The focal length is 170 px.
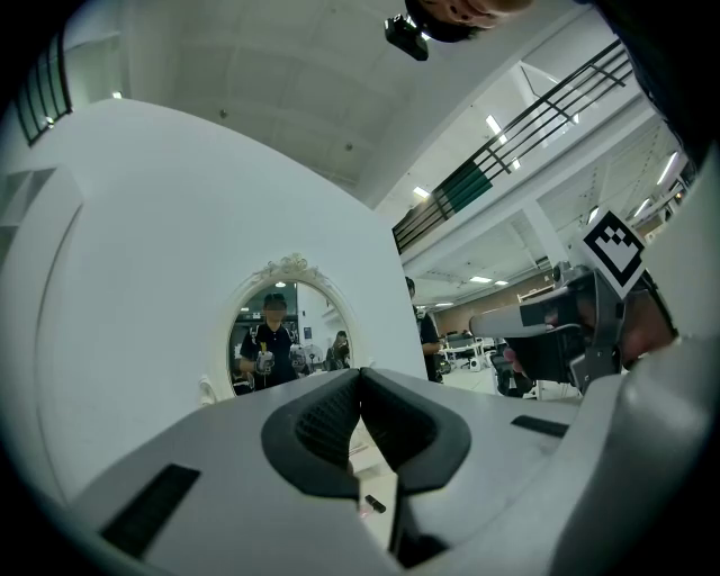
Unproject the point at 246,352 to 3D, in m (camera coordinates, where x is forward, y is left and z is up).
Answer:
(0.536, 0.419, -0.243)

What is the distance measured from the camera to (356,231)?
1.007 m

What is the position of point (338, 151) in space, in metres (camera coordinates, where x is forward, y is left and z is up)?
(3.600, 0.563, 3.449)

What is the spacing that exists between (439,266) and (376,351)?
3.347m

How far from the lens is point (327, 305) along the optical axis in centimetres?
75.9

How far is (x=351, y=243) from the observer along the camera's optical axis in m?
0.944

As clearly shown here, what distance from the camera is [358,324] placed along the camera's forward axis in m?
0.736

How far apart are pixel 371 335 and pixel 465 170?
3.519m

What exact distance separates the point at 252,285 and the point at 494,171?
361.2 centimetres

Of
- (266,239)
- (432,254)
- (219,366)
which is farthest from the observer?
(432,254)

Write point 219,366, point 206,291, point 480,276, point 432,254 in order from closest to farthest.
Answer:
point 219,366 → point 206,291 → point 432,254 → point 480,276

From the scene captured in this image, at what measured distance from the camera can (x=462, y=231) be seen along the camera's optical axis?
8.649 feet

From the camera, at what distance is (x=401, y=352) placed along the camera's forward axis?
2.809ft

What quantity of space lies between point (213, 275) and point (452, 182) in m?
3.798

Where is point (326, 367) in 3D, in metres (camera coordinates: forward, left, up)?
(0.686, 0.145, -0.348)

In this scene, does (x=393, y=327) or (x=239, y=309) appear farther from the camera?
(x=393, y=327)

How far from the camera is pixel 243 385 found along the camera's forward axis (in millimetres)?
481

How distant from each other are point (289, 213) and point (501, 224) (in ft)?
10.394

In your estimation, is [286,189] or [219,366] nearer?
[219,366]

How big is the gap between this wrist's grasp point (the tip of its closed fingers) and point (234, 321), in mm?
608

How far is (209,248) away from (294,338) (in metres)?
0.510

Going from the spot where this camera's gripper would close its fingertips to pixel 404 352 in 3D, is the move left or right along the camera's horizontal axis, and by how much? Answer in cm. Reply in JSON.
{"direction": "right", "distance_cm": 23.1}

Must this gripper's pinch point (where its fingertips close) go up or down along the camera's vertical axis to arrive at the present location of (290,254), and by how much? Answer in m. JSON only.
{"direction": "up", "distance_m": 0.190}

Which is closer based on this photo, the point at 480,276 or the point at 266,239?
the point at 266,239

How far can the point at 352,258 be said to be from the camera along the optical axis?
35.76 inches

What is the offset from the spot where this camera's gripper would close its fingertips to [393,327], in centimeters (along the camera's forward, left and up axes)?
(77.8, -16.9, -16.7)

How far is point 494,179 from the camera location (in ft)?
6.733
